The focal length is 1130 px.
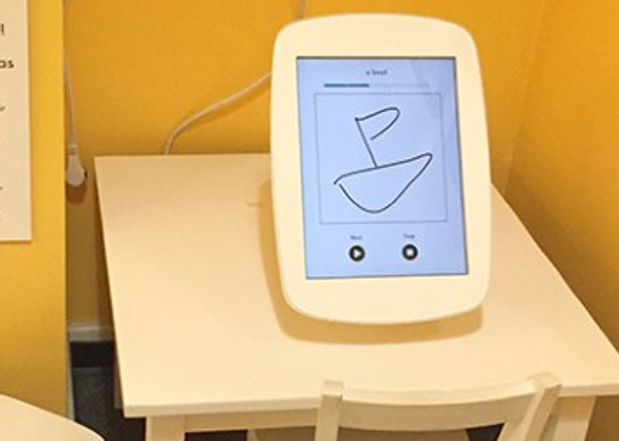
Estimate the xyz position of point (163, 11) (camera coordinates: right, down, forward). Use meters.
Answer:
(-0.28, -0.40, 2.15)

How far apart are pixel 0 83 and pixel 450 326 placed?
80 centimetres

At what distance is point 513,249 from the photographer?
6.76 feet

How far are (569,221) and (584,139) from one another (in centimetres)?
17

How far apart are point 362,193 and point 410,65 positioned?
22cm

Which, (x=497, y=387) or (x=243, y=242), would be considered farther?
(x=243, y=242)

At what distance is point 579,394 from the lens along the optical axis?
1.73 m

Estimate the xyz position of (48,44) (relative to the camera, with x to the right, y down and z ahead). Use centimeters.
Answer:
(-40, -27, 170)

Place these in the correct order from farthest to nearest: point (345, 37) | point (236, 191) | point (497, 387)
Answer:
point (236, 191) > point (345, 37) > point (497, 387)

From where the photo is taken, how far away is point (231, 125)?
231cm

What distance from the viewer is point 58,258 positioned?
1.91 meters

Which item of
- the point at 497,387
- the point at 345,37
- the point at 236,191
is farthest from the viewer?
the point at 236,191

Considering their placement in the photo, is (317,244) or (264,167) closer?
(317,244)

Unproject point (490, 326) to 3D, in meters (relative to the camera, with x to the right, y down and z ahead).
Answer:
(0.29, 0.17, 1.84)

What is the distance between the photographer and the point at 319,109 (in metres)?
1.77

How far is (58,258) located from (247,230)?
34cm

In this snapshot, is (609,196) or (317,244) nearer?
(317,244)

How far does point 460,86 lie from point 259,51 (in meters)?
0.55

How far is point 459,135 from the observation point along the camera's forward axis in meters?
1.84

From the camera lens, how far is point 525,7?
7.56ft

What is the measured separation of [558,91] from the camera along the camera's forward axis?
2254mm

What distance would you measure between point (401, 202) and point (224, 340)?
0.36 m

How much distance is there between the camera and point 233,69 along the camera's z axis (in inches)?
88.4
